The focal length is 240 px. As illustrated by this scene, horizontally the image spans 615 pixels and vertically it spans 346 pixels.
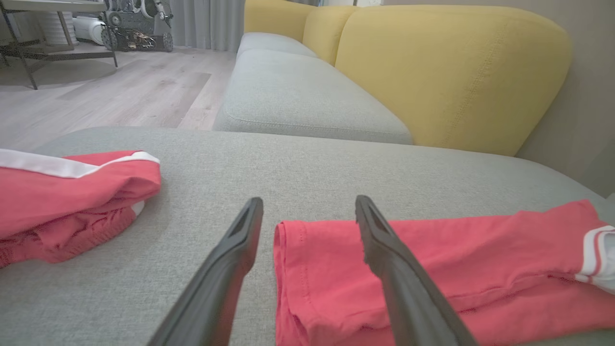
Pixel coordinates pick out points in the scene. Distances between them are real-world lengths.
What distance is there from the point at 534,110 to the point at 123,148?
3.049ft

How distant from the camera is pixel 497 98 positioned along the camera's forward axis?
57.4cm

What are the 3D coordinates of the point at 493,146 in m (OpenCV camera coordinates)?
(0.532, -0.105, 0.659)

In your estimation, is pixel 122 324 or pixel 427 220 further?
pixel 427 220

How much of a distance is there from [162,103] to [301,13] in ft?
5.724

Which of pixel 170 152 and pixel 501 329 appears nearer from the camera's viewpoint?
pixel 501 329

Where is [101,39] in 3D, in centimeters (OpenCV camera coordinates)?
(-213.1, -149.0, 230.7)

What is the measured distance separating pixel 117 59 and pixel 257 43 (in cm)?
141.6

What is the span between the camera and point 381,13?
1.020 metres

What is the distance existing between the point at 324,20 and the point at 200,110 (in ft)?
3.738

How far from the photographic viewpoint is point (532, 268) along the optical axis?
21.1 cm

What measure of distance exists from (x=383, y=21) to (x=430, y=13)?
0.269 meters

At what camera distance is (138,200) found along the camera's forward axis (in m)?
0.207

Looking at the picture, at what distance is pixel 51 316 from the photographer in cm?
14.6

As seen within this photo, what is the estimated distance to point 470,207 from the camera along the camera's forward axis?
0.309 m

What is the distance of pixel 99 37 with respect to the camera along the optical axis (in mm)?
2301

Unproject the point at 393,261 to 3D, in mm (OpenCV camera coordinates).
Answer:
(26, 24, 72)

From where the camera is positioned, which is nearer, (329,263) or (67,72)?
(329,263)

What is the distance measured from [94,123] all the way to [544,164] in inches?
69.84

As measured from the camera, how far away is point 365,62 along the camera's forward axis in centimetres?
108.3

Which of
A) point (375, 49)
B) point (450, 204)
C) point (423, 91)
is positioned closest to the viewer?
point (450, 204)

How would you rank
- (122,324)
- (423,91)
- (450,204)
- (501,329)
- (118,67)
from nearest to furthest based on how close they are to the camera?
1. (122,324)
2. (501,329)
3. (450,204)
4. (423,91)
5. (118,67)

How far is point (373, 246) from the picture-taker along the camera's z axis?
82 millimetres
